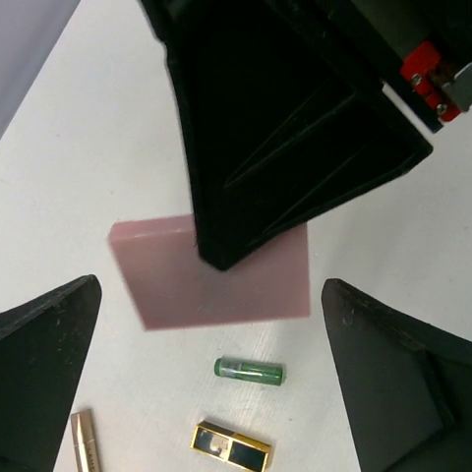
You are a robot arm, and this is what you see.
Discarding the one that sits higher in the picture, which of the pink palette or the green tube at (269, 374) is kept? the green tube
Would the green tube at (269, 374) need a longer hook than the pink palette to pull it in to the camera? yes
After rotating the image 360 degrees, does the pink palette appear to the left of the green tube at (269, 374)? yes
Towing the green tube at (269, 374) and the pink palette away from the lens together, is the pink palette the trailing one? yes
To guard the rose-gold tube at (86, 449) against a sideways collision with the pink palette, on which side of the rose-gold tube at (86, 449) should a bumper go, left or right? right
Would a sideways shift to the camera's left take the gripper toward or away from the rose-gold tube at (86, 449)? toward
